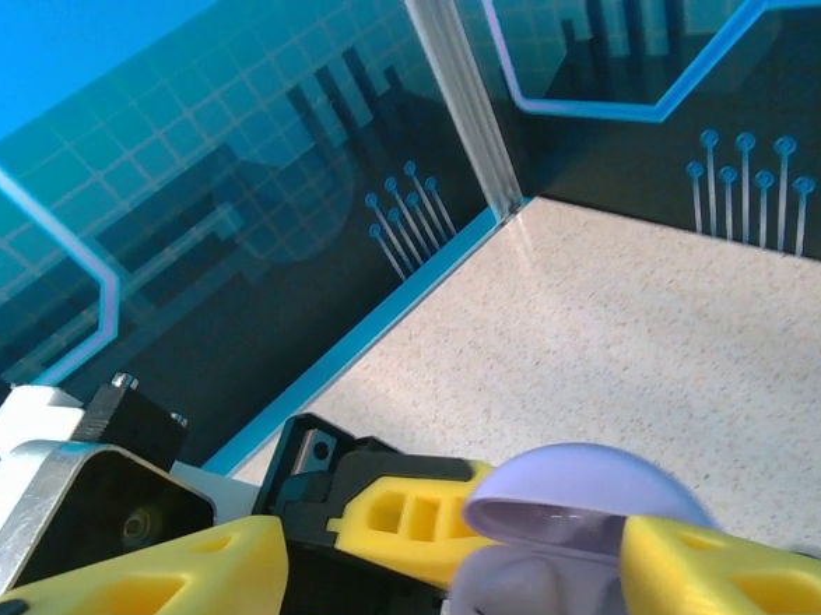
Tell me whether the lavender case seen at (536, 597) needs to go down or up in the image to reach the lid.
up
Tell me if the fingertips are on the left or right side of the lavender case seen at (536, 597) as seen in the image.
left
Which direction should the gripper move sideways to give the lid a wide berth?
left
